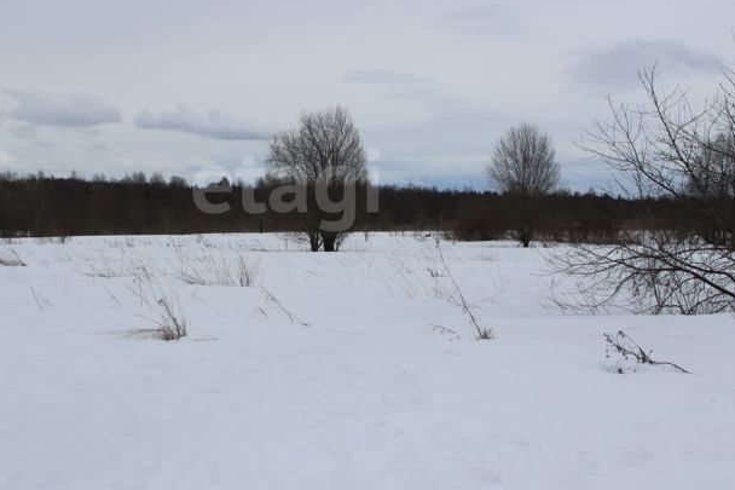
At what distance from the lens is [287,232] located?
102 feet

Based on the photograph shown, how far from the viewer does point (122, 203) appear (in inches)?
2555

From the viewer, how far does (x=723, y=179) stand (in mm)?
9260

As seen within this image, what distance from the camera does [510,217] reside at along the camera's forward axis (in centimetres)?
3756

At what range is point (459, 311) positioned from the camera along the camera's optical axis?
10231 millimetres

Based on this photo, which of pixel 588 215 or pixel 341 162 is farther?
pixel 341 162

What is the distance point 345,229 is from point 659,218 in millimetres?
20172

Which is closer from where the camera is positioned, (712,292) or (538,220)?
(712,292)

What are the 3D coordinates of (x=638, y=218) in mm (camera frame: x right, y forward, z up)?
(3566, 10149, 372)

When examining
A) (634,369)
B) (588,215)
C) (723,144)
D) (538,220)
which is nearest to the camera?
(634,369)

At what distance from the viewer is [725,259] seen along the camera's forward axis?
9344 mm

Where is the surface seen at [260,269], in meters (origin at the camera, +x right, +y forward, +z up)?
(-2.58, 17.46, -0.58)

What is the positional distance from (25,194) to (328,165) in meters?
51.1

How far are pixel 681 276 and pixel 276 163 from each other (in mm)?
22293

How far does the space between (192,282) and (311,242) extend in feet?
48.7

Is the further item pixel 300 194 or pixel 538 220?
pixel 538 220

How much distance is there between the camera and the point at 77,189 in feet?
249

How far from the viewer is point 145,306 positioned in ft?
35.3

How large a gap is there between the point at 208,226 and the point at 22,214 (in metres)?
16.8

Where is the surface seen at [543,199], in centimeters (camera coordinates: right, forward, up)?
(888, 3845, 240)

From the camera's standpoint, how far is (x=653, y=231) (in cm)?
987

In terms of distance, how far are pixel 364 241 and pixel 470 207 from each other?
7870 mm

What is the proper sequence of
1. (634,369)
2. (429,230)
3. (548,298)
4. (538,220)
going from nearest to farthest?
(634,369) → (548,298) → (538,220) → (429,230)
